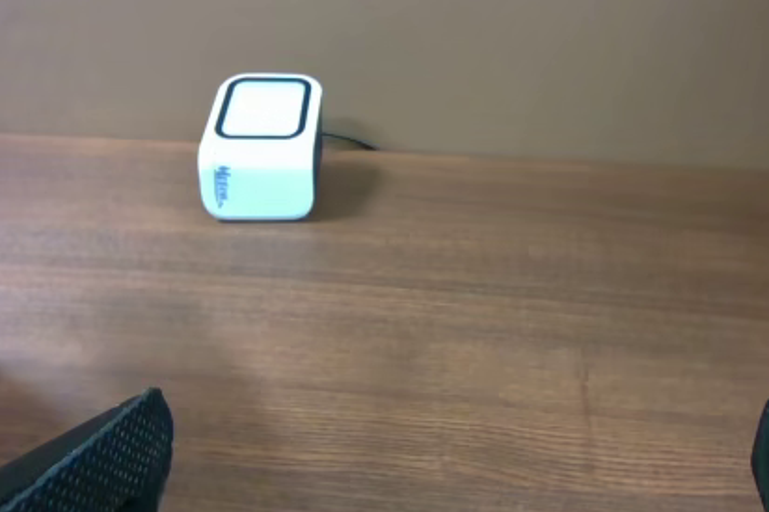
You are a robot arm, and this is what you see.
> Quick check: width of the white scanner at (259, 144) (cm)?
9.1 cm
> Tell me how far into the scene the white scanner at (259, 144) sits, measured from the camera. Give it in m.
0.478 m
